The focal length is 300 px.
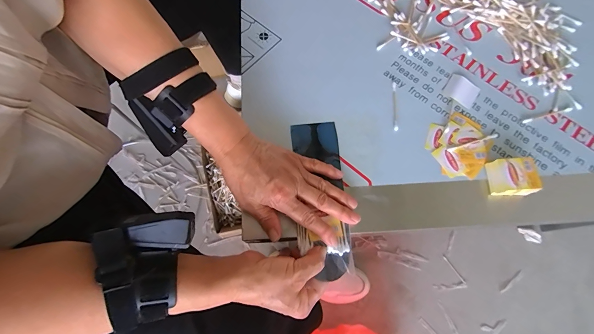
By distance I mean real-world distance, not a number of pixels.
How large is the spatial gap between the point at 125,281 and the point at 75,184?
136 millimetres

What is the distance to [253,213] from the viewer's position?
1.107 feet

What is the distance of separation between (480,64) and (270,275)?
1.346 feet

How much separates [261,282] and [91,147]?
0.738 ft

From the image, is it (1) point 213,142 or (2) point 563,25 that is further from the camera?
(2) point 563,25

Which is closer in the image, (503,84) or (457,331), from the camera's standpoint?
(503,84)

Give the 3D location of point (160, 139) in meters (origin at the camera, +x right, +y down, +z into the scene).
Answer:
(-0.153, -0.032, 0.334)

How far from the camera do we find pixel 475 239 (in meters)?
0.789

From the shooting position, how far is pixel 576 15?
457 mm

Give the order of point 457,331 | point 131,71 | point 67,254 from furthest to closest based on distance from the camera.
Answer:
point 457,331
point 131,71
point 67,254

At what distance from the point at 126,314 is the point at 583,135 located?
1.840 ft

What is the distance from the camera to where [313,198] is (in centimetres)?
34.0

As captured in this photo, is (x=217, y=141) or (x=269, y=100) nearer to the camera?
(x=217, y=141)

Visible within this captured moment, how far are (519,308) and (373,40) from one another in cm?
76.1

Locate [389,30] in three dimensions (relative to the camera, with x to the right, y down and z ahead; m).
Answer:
(0.138, -0.205, 0.446)

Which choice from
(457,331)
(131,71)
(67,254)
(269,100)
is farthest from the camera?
(457,331)

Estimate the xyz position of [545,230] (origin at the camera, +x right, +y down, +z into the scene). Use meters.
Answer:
(0.650, 0.167, 0.780)

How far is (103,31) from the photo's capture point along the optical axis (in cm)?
26.0

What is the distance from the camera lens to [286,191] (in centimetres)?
32.7

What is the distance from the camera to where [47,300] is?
0.225m

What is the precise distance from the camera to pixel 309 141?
39.0cm

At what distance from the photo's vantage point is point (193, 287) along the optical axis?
0.268 m

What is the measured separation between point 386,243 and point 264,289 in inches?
22.84
